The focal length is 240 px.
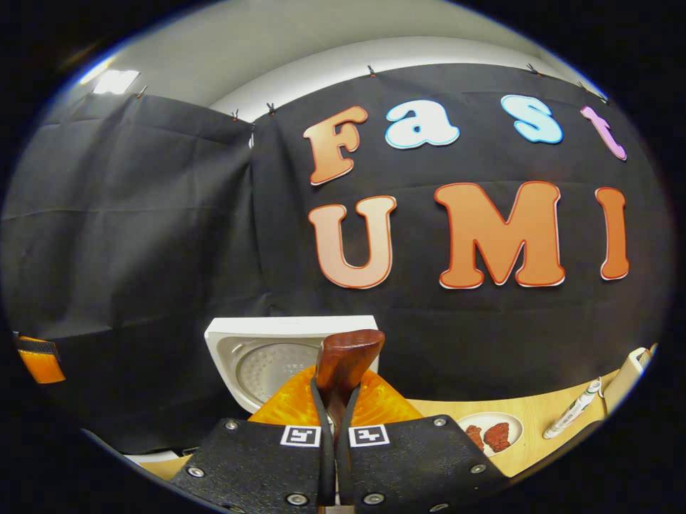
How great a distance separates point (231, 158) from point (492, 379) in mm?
1320

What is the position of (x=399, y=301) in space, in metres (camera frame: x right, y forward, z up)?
(0.161, 0.625, -0.142)

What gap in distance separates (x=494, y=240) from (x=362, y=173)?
43.2 centimetres

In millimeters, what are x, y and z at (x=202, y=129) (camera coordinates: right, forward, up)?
(-577, 687, 613)

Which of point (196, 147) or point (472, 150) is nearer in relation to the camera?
point (472, 150)

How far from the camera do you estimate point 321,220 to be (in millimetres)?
725

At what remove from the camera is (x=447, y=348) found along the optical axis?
0.561m

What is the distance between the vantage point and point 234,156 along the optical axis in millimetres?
826

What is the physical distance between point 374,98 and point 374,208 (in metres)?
0.475

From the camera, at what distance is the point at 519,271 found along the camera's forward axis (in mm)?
462

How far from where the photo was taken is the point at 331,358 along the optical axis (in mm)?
96

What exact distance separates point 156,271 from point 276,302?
46.7 centimetres

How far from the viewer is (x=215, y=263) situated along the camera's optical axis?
693 millimetres

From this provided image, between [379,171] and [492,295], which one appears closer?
[492,295]

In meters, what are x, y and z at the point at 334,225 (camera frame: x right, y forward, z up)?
(-0.027, 0.706, 0.111)

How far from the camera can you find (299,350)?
0.253 m

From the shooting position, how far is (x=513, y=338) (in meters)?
0.468

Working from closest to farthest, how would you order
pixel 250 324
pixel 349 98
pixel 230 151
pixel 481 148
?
1. pixel 250 324
2. pixel 481 148
3. pixel 349 98
4. pixel 230 151

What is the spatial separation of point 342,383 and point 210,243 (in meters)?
0.749

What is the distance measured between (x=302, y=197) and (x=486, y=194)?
58.4 cm

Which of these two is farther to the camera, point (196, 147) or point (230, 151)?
point (230, 151)

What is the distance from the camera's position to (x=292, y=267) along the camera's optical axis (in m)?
0.805

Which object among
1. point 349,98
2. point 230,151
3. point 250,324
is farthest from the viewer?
point 230,151
